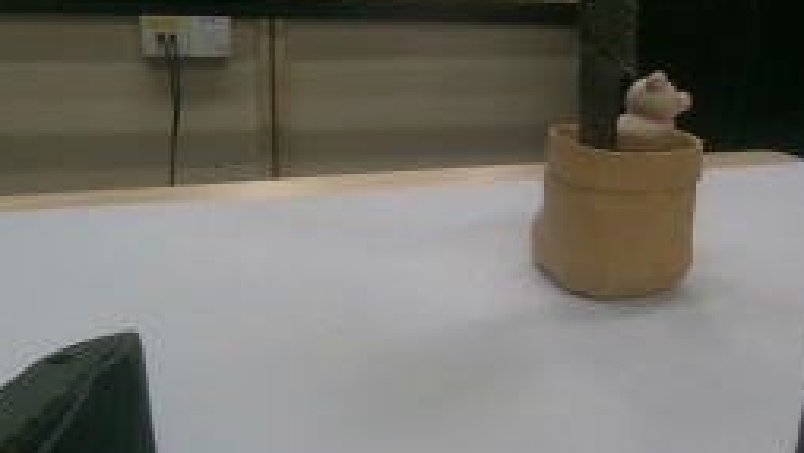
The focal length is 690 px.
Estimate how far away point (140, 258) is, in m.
0.36
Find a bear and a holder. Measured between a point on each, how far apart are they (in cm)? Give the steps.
Bear: pixel (653, 109), depth ≈ 35.2 cm
Holder: pixel (615, 213), depth ≈ 32.8 cm
Gap across the image ≈ 6.4 cm
Depth gap = 35.2 − 32.8 = 2.4 cm
Straight-line distance = √(gap across the image² + depth gap²) = √(6.4² + 2.4²) = 6.8 cm
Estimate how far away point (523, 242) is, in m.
0.41
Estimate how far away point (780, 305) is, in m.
0.36
